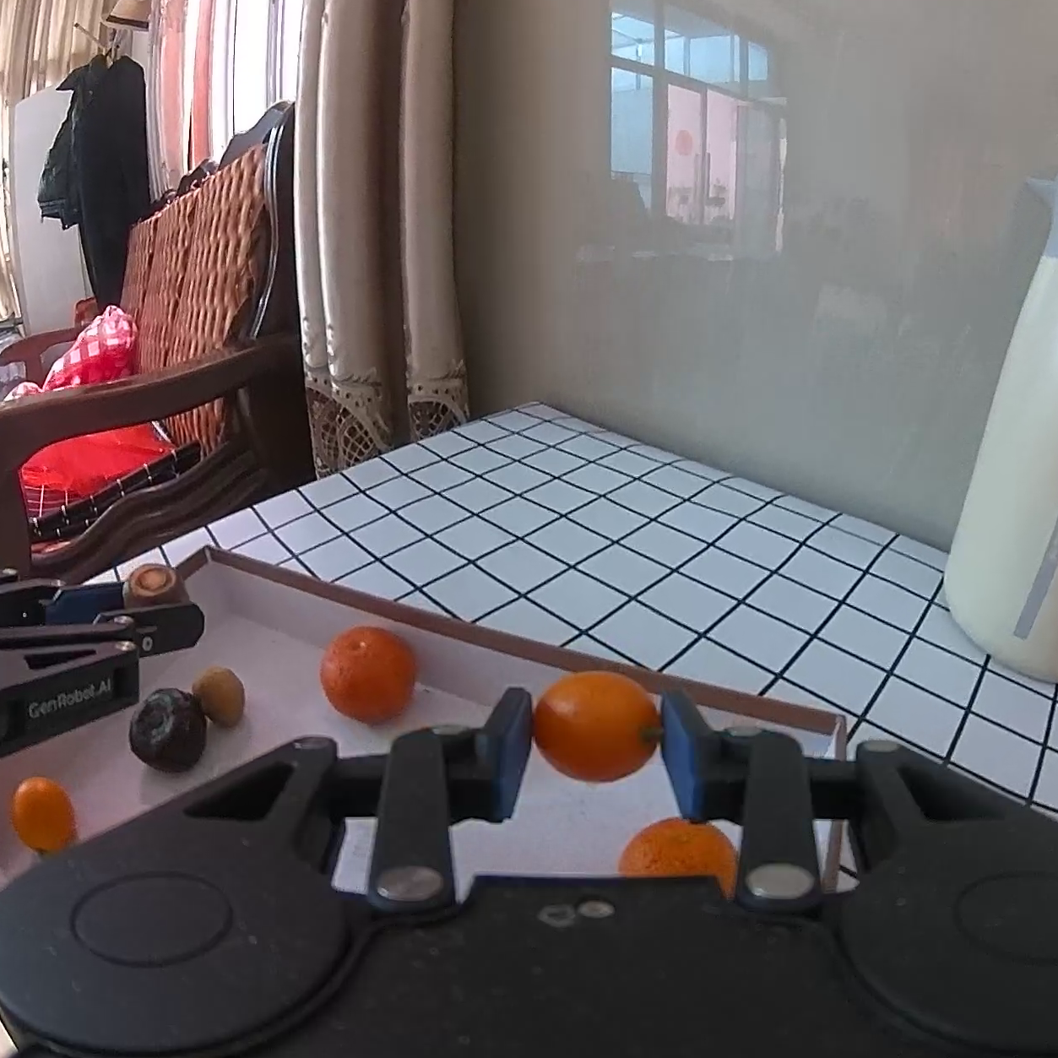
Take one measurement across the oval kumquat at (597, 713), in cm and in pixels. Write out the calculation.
True size ≈ 2.5 cm
Opposite edges: (597, 671), (597, 783)
Size in the image = 783 - 671 = 112 px
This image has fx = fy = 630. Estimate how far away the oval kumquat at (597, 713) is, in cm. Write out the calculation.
Distance = focal length × true size / size in the image = 630 × 2.5 / 112 = 14.1 cm
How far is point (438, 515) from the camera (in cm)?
43.5
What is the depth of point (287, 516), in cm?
43.0
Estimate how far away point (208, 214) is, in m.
0.804
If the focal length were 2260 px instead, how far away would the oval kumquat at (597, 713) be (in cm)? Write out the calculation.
Distance = focal length × true size / size in the image = 2260 × 2.5 / 112 = 50.4 cm
